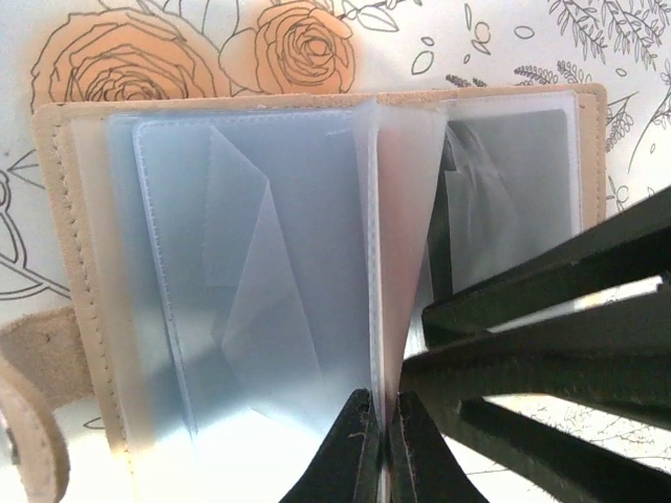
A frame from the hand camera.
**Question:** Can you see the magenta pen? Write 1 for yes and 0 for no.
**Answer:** 0

**Question:** Find the holder. Give the pixel, then the depth in centimetres.
**Answer:** (57, 210), 9.2cm

